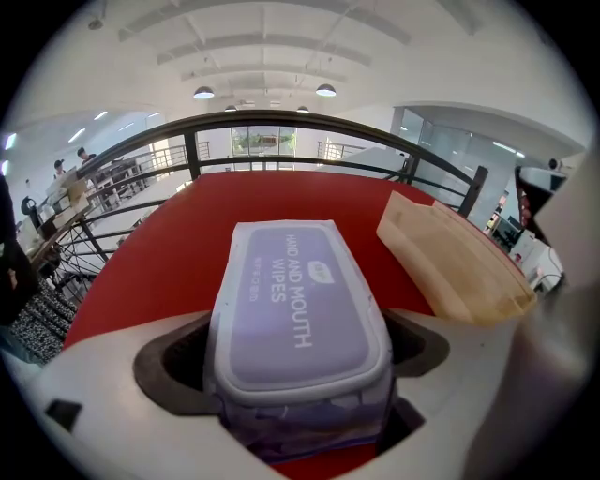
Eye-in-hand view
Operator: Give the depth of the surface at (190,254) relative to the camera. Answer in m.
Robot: 0.175 m
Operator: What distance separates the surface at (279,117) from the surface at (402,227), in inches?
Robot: 28.0 in
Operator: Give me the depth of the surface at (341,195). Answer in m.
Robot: 0.411 m
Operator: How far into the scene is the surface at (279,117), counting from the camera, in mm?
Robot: 534 mm
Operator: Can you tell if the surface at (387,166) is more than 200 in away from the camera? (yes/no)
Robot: no
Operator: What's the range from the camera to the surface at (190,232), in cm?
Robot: 21.3 cm
